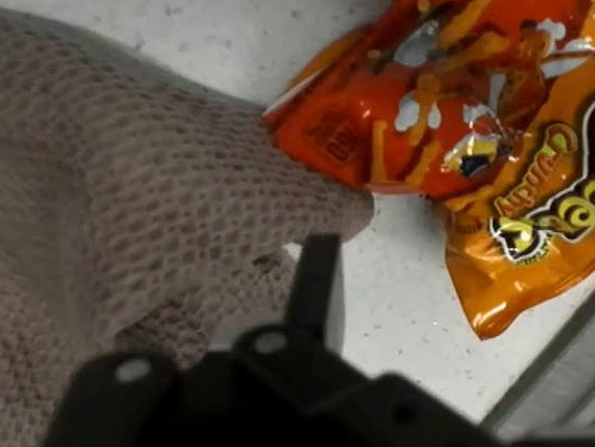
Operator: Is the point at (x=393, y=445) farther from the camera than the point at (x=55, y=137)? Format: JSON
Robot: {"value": false}
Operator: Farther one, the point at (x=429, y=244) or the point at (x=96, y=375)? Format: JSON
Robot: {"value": "point at (x=429, y=244)"}
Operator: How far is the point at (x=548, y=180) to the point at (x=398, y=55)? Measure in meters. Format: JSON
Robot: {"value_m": 0.056}
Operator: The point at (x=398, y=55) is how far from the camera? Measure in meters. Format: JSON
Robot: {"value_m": 0.209}
